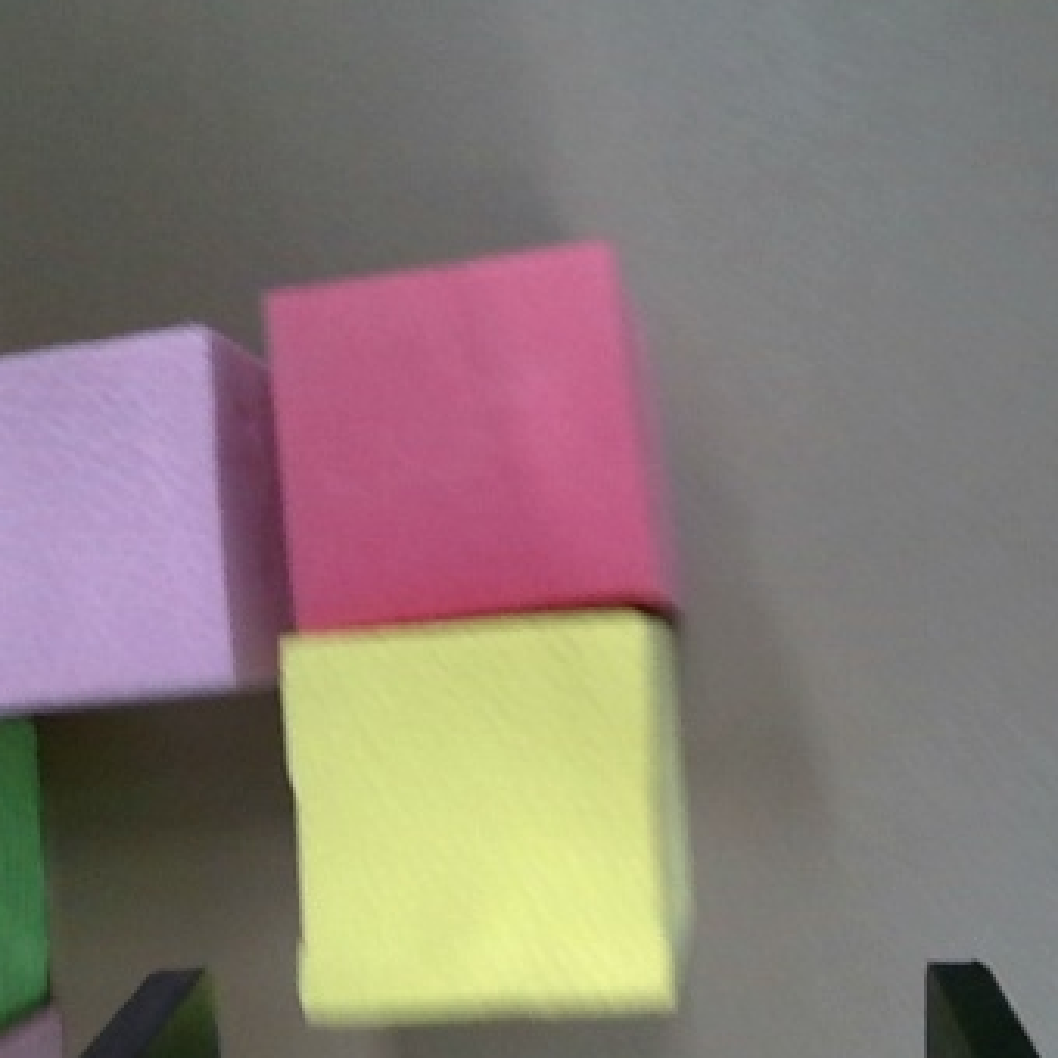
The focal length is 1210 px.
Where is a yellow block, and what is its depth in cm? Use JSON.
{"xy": [483, 770], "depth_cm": 18.2}
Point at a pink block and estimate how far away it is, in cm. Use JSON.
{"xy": [471, 468], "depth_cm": 19.2}
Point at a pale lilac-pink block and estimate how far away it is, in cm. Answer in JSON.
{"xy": [76, 493], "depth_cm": 19.2}
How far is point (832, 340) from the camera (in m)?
0.252
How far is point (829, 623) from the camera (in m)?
0.247
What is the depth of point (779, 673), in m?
0.246
